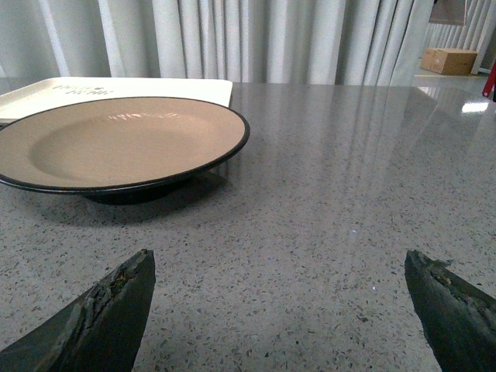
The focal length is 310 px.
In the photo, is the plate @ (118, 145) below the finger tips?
No.

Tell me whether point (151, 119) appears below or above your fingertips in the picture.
Above.

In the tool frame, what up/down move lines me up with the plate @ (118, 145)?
Down by 47mm.

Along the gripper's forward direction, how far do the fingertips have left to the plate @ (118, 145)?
Approximately 215mm.

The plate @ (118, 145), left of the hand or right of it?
Left.

